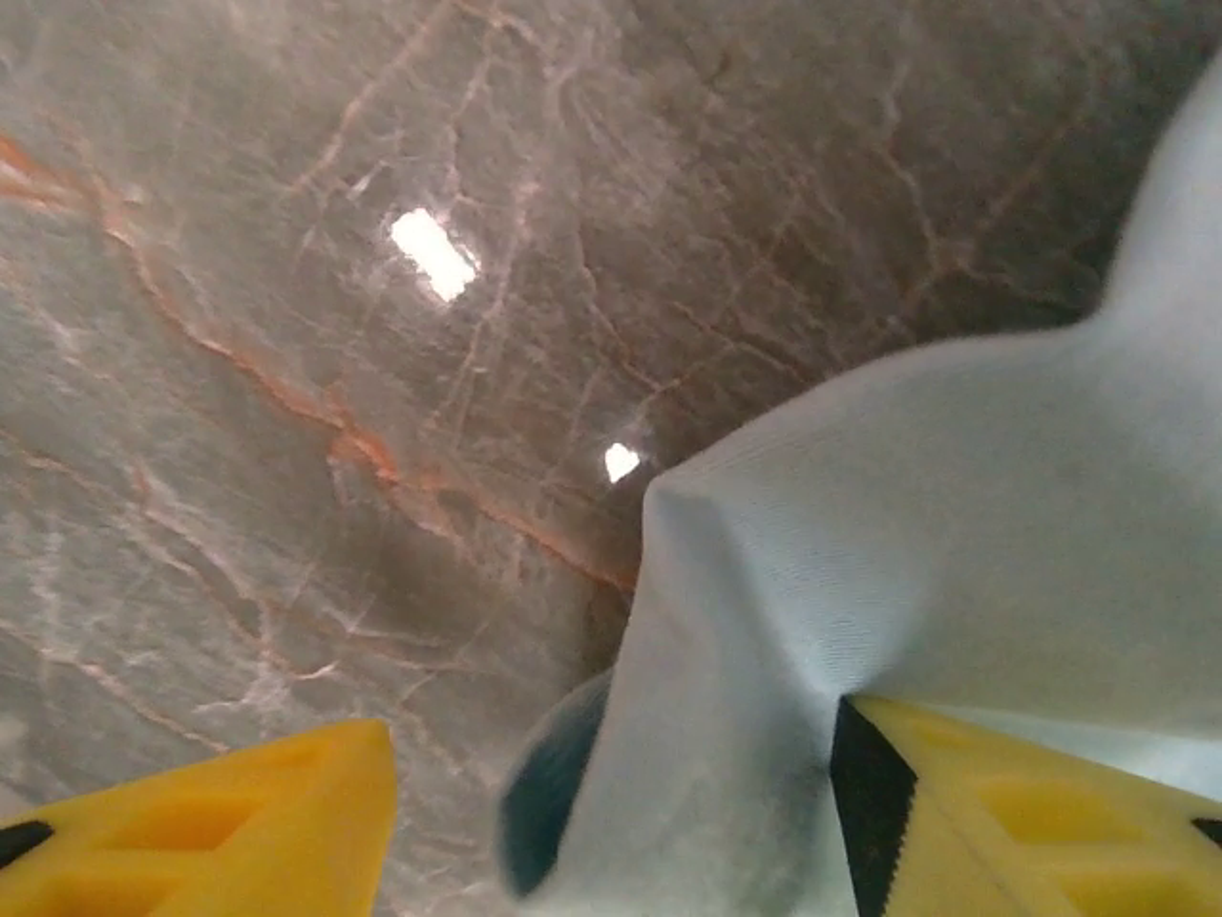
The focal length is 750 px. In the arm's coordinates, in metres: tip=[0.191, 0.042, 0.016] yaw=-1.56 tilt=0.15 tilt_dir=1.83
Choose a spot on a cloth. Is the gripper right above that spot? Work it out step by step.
Cloth: at (974, 526)
Where the gripper would land: (611, 738)
Error right in the image ≈ 0.037 m
Error up in the image ≈ 0.032 m
Image right, in the arm's axes = (cos(yaw), sin(yaw)) = (cos(-1.56), sin(-1.56)) = (0.011, -1.000)
Image up, in the arm's axes = (-sin(yaw), cos(yaw)) = (1.000, 0.011)
Move = error right × image right + error up × image up = 0.037 × (0.011, -1.000) + 0.032 × (1.000, 0.011) = (0.032, -0.037) m
New position = tip + move = (0.191, 0.042) + (0.032, -0.037) = (0.223, 0.005) m
Length of the move = √(0.032² + (-0.037)²) = 0.049 m
Lined up (within 0.02 m)? 0.049 ≥ 0.02, so no
